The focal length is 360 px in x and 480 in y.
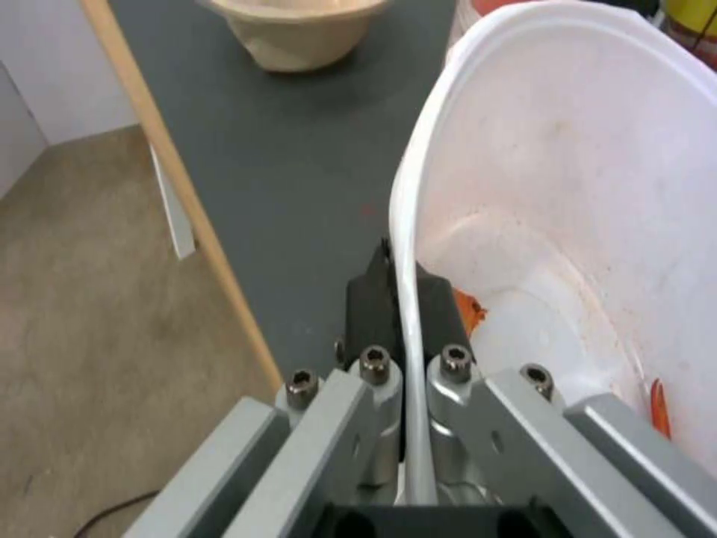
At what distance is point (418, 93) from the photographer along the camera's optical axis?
1.293 feet

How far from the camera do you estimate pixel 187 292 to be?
1.005 meters

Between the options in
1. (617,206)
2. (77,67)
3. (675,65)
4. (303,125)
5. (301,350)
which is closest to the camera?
(675,65)

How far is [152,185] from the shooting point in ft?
3.710

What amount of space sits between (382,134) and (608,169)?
0.211 meters

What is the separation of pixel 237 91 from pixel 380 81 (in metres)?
0.148

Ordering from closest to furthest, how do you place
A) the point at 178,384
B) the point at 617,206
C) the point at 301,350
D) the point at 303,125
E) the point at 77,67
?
1. the point at 617,206
2. the point at 301,350
3. the point at 303,125
4. the point at 178,384
5. the point at 77,67

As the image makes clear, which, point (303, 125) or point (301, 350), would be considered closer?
point (301, 350)

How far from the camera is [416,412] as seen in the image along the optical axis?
95 millimetres

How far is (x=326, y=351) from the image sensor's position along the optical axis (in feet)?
0.862

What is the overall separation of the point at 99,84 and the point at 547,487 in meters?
1.381

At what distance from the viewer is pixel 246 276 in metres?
0.277

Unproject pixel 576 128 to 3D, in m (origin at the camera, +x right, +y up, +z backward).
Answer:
(0.112, 0.055, -0.185)

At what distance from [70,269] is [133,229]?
0.169 metres

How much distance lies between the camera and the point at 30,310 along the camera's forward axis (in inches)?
36.44

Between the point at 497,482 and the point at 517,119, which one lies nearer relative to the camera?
the point at 497,482

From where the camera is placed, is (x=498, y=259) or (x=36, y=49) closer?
(x=498, y=259)

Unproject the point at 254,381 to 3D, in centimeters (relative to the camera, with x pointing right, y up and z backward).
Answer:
(-27.1, -21.5, -94.3)

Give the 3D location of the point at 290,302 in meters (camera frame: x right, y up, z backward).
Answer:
(-0.051, -0.018, -0.274)

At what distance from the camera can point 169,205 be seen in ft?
3.073

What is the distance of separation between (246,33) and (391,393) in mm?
312

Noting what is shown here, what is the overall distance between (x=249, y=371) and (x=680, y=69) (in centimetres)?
93.6

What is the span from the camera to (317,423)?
73mm
